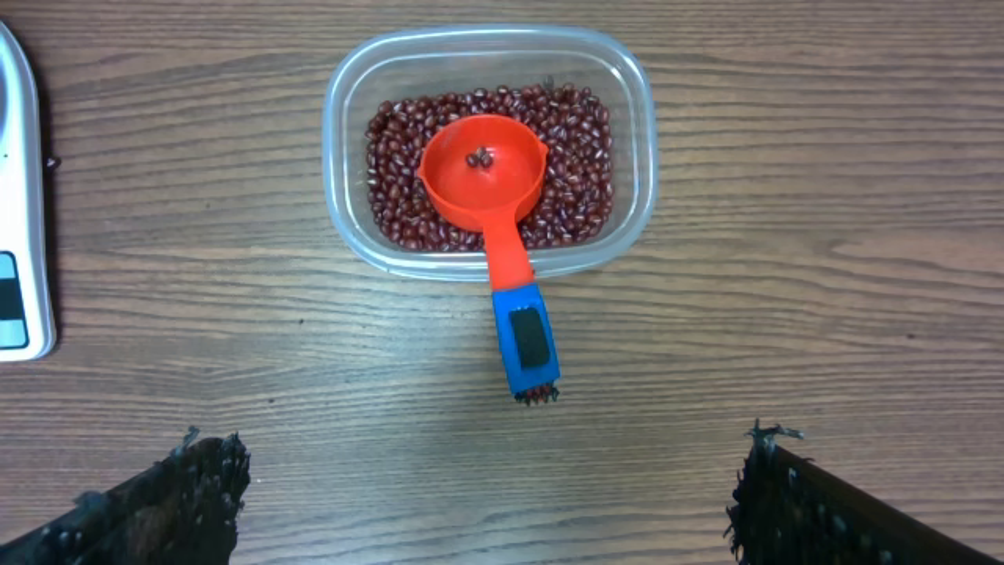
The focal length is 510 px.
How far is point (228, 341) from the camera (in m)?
0.306
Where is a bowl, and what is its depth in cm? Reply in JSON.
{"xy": [430, 61], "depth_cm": 25.5}
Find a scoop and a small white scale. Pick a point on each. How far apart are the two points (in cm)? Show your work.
Scoop: pixel (482, 196), depth ≈ 26.8 cm
Small white scale: pixel (25, 308), depth ≈ 28.4 cm
Gap in the image plane ≈ 26.4 cm
Depth gap = 28.4 − 26.8 = 1.6 cm
Distance = √(gap in the image plane² + depth gap²) = √(26.4² + 1.6²) = 26.4 cm
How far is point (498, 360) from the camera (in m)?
0.313
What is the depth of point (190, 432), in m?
0.305
